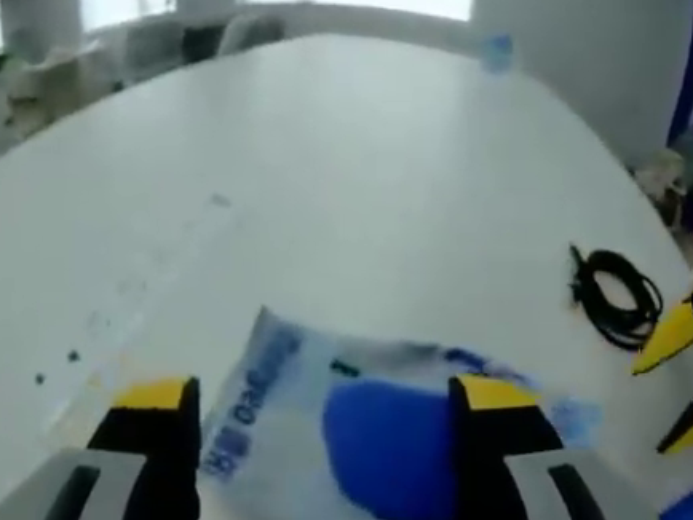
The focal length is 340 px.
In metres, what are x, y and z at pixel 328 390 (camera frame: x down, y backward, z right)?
(0.069, -0.171, -0.009)

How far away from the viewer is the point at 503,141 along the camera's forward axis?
1.660 ft

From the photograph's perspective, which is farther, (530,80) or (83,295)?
(530,80)

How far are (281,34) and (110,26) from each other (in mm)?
2160

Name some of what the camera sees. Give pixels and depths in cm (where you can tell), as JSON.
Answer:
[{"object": "dark blue lid", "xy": [393, 450]}, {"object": "coiled black cable", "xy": [613, 295]}, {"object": "white table", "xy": [324, 166], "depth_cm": 37.2}]

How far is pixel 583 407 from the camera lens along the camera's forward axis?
0.547ft

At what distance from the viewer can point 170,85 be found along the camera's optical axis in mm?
650

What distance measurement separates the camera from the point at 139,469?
0.056 meters

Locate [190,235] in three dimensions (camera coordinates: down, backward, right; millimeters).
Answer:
(-20, -268, -133)

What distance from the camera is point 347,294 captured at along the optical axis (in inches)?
9.39

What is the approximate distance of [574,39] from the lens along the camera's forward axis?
56.50 inches

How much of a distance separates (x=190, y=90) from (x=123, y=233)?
1.659 ft

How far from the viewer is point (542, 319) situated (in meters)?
0.232

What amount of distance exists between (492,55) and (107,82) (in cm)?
240.1

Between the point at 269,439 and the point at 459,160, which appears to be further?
the point at 459,160

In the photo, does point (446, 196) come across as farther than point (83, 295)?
Yes

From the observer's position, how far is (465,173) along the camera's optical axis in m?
0.395

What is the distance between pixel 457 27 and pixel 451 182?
2.009 m
